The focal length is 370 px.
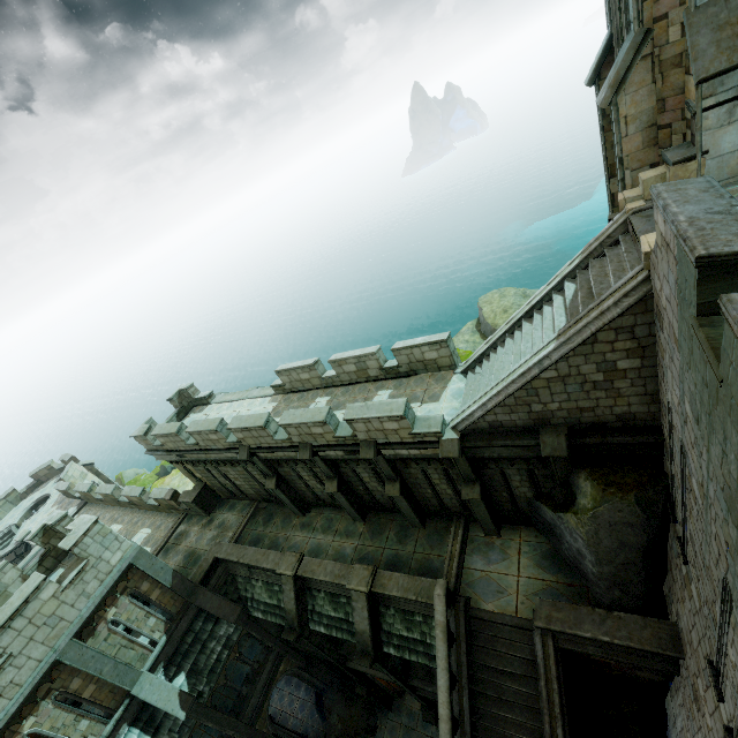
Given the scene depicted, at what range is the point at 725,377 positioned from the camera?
11.4 ft

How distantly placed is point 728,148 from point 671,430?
585 cm

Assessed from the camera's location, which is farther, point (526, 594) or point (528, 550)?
point (528, 550)

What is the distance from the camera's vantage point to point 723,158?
298 inches

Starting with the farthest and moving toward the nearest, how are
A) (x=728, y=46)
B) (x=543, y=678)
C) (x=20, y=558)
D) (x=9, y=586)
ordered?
1. (x=20, y=558)
2. (x=9, y=586)
3. (x=543, y=678)
4. (x=728, y=46)

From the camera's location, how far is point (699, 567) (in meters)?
6.53

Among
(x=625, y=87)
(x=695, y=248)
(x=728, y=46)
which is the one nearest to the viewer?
(x=695, y=248)

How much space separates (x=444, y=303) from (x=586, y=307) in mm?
72041

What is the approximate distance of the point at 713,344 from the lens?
12.7 feet

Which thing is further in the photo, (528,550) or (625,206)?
(528,550)

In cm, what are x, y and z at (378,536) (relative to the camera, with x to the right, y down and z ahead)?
(40, 689, 1515)

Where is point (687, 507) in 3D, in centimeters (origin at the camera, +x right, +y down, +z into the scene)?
(586, 255, 678)

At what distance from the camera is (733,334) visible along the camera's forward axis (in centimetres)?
305

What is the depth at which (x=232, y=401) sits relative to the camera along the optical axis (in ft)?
66.6

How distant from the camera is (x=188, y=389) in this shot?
21.5 metres

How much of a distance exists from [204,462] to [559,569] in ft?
53.7

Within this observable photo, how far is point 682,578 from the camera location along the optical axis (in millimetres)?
8273

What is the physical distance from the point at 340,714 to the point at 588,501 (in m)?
19.7

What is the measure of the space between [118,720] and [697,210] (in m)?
21.7

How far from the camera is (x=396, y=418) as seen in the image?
11188mm

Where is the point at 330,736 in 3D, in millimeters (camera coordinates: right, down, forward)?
(-2015, 19160, 19250)

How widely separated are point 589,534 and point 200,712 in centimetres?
1623

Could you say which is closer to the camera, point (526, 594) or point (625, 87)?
point (625, 87)
